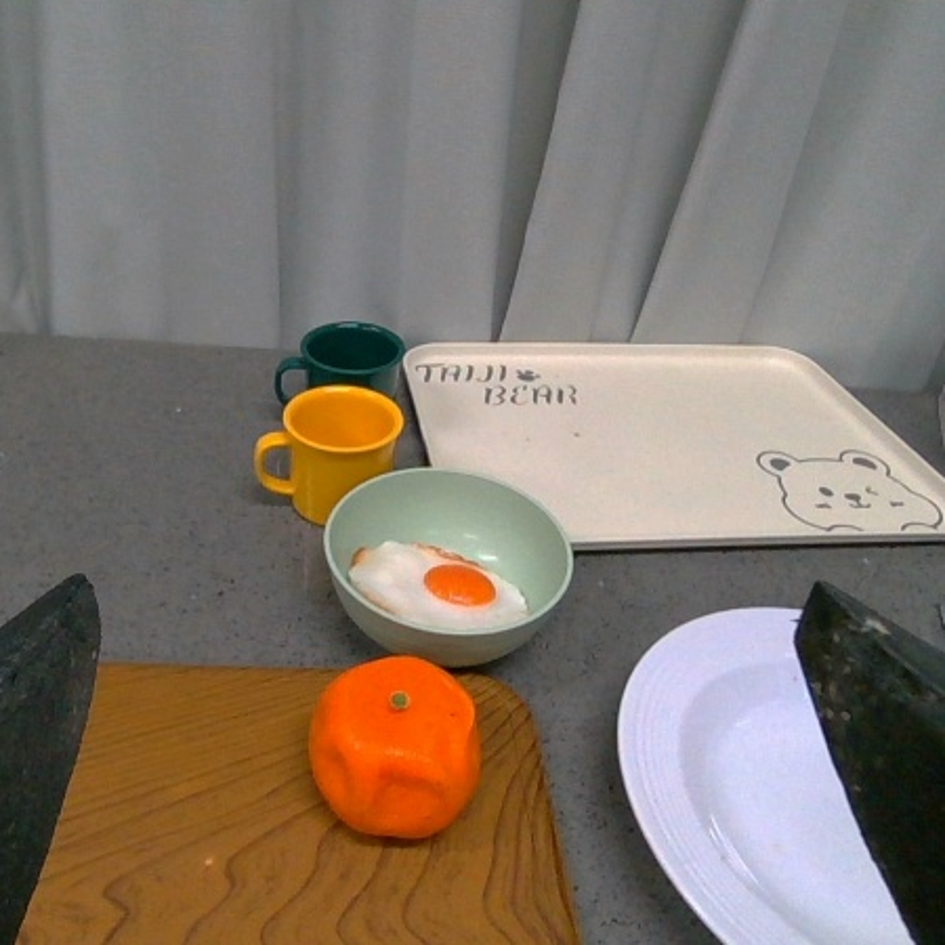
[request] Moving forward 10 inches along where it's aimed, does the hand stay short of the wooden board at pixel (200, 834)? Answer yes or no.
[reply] No
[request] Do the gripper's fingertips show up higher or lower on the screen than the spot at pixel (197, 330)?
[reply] Lower
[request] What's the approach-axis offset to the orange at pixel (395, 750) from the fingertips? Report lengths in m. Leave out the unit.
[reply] 0.151
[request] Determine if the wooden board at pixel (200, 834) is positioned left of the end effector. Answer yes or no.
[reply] Yes
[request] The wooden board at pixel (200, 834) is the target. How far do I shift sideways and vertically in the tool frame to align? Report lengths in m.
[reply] 0.079 to the left, 0.250 down
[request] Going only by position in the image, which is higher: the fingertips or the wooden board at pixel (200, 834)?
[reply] The fingertips
